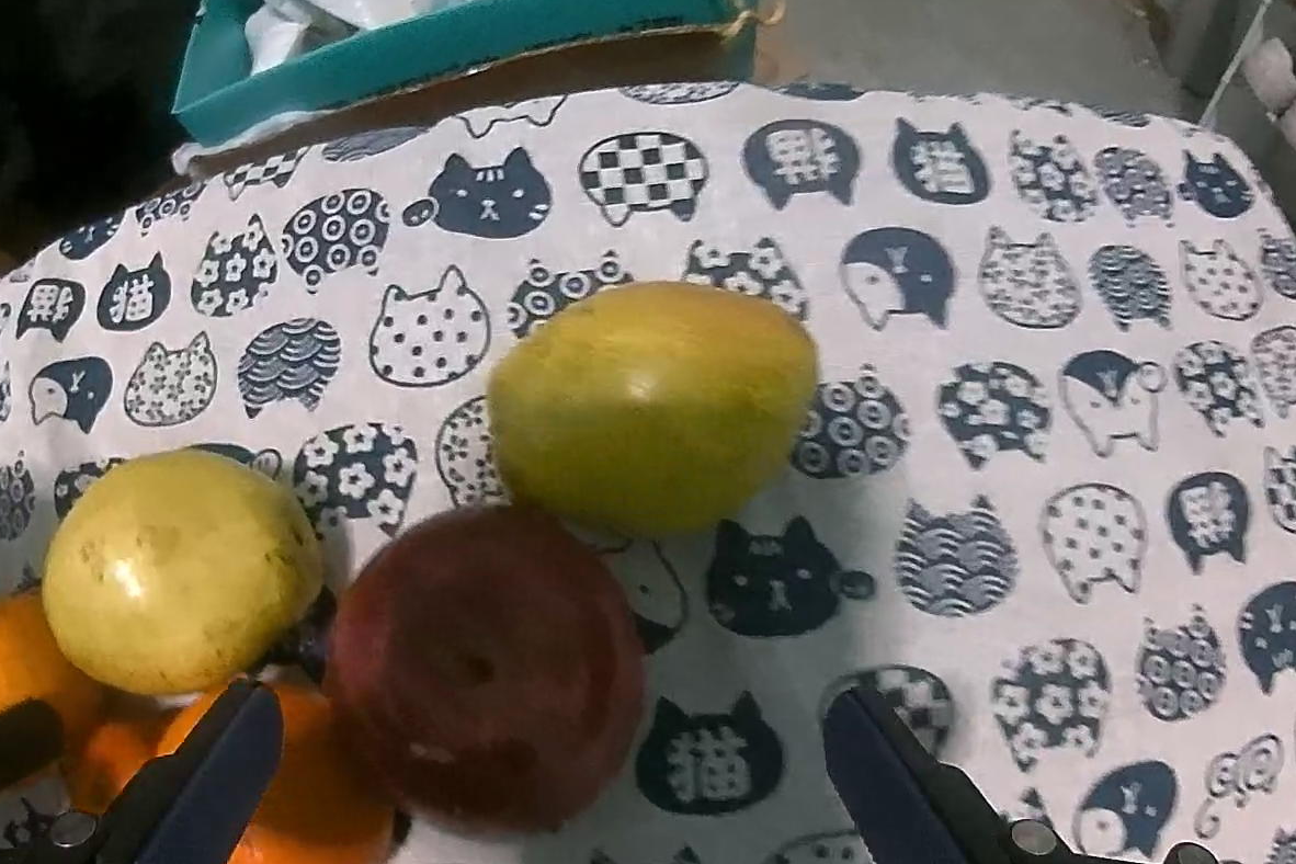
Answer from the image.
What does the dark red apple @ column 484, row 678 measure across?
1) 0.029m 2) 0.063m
2
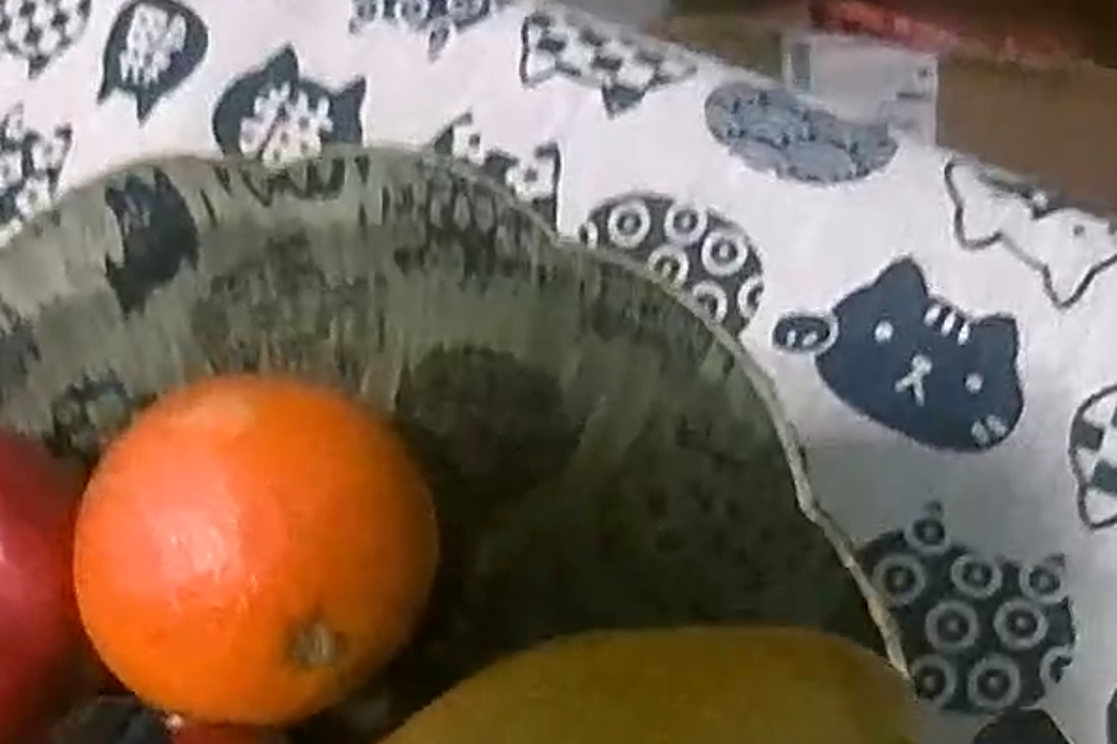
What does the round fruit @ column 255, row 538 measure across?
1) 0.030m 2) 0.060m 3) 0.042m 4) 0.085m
2
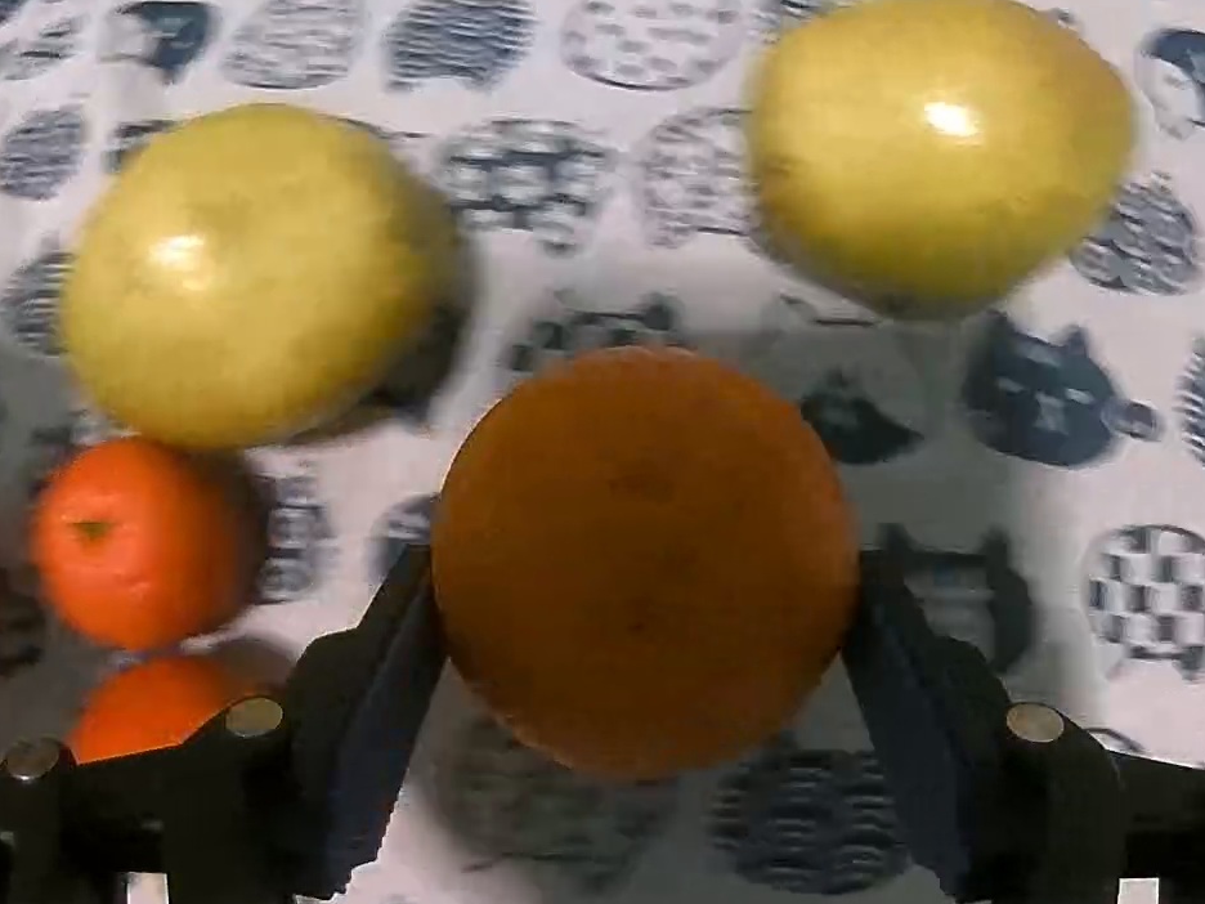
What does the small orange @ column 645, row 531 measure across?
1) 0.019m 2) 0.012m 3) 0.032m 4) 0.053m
4
